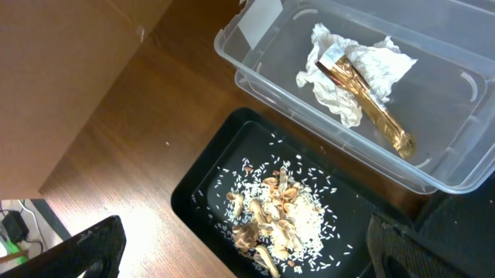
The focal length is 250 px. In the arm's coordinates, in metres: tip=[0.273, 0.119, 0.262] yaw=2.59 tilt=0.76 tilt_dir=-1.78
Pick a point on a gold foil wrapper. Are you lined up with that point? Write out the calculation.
Gold foil wrapper: pixel (334, 64)
Spot straight below the gripper: (305, 210)
Error right in the picture ≈ 0.051 m
Error up in the picture ≈ 0.186 m
Picture right, in the arm's axes = (cos(yaw), sin(yaw)) = (cos(2.59), sin(2.59)) = (-0.852, 0.524)
Picture up, in the arm's axes = (-sin(yaw), cos(yaw)) = (-0.524, -0.852)
Move = error right × picture right + error up × picture up = 0.051 × (-0.852, 0.524) + 0.186 × (-0.524, -0.852) = (-0.141, -0.132) m
Target = tip + move = (0.273, 0.119) + (-0.141, -0.132) = (0.132, -0.013) m
Length of the move = √((-0.141)² + (-0.132)²) = 0.193 m
Lined up (within 0.02 m)? 0.193 ≥ 0.02, so no
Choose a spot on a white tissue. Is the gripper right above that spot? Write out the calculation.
White tissue: pixel (382, 65)
Spot straight below the gripper: (305, 210)
Error right in the picture ≈ 0.110 m
Error up in the picture ≈ 0.183 m
Picture right, in the arm's axes = (cos(yaw), sin(yaw)) = (cos(2.59), sin(2.59)) = (-0.852, 0.524)
Picture up, in the arm's axes = (-sin(yaw), cos(yaw)) = (-0.524, -0.852)
Move = error right × picture right + error up × picture up = 0.110 × (-0.852, 0.524) + 0.183 × (-0.524, -0.852) = (-0.190, -0.098) m
Target = tip + move = (0.273, 0.119) + (-0.190, -0.098) = (0.083, 0.021) m
Length of the move = √((-0.190)² + (-0.098)²) = 0.214 m
Lined up (within 0.02 m)? 0.214 ≥ 0.02, so no
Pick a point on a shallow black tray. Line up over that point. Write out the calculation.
Shallow black tray: pixel (243, 138)
Spot straight below the gripper: (305, 210)
Error right in the picture ≈ -0.092 m
Error up in the picture ≈ 0.109 m
Picture right, in the arm's axes = (cos(yaw), sin(yaw)) = (cos(2.59), sin(2.59)) = (-0.852, 0.524)
Picture up, in the arm's axes = (-sin(yaw), cos(yaw)) = (-0.524, -0.852)
Move = error right × picture right + error up × picture up = -0.092 × (-0.852, 0.524) + 0.109 × (-0.524, -0.852) = (0.021, -0.141) m
Target = tip + move = (0.273, 0.119) + (0.021, -0.141) = (0.294, -0.022) m
Length of the move = √(0.021² + (-0.141)²) = 0.143 m
Already lined up (within 0.02 m)? 0.143 ≥ 0.02, so no
